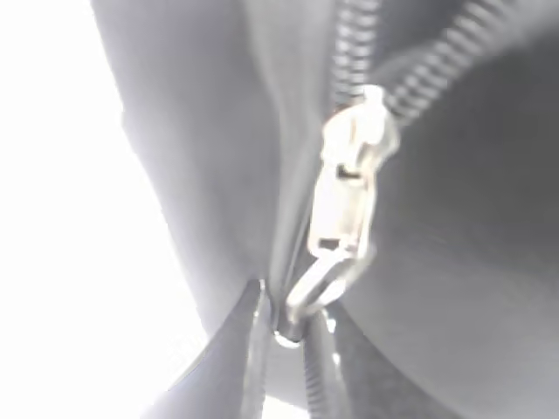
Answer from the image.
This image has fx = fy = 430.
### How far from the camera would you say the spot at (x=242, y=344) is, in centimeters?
The camera is 8.4 cm from the spot at (x=242, y=344).

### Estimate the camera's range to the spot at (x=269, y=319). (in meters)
That's 0.102 m.

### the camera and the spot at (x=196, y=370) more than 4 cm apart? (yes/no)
yes

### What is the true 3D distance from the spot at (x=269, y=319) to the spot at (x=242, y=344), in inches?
Looks like 0.8 in.

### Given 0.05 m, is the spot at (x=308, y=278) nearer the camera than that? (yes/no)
no

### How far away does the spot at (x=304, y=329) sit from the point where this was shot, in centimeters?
Maybe 10.5 cm.

